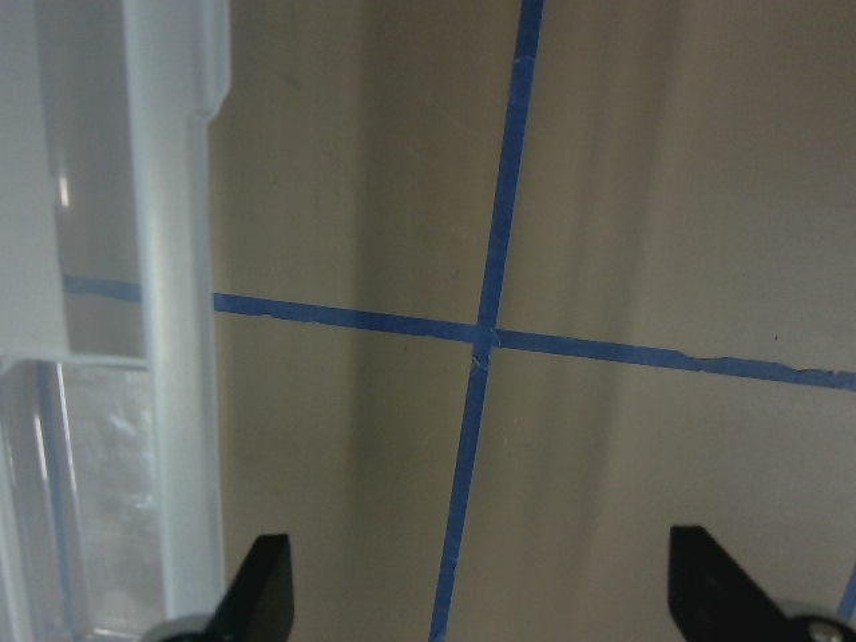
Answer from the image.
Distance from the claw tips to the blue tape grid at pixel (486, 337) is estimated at 0.175 m.
